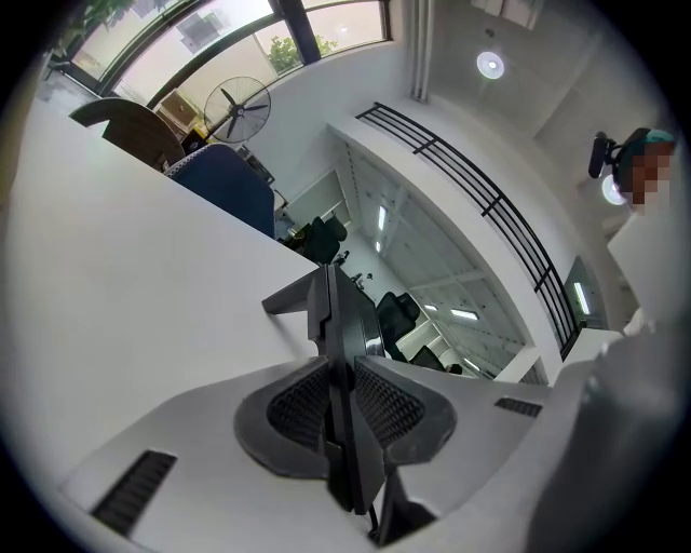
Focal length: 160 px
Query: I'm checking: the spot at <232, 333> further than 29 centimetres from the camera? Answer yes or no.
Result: No.
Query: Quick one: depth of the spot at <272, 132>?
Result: 211.5 centimetres.
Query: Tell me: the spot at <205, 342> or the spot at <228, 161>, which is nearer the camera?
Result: The spot at <205, 342>.
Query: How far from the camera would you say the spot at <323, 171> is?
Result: 364.1 centimetres.
